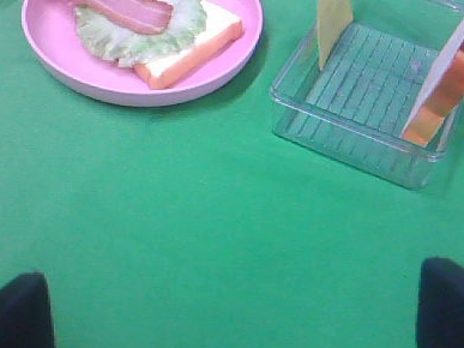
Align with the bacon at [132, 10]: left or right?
left
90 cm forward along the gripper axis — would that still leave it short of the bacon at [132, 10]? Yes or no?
no
